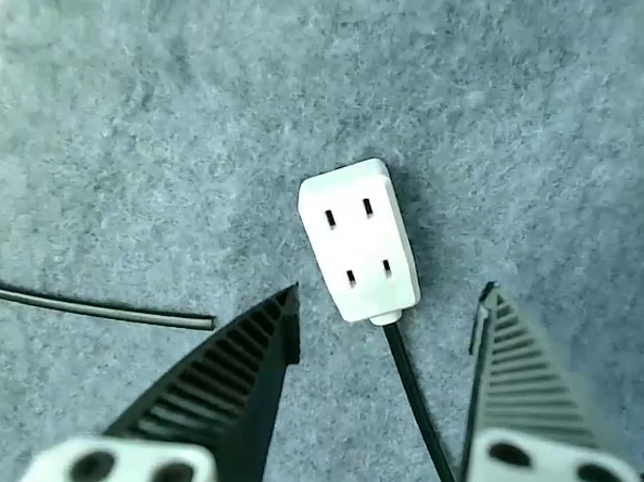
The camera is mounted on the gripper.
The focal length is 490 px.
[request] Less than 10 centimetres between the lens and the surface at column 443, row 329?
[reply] nope
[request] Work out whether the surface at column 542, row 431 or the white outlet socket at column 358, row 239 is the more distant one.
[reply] the white outlet socket at column 358, row 239
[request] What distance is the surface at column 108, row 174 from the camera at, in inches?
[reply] roughly 6.8 inches
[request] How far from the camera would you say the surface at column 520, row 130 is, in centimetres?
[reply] roughly 15.5 centimetres
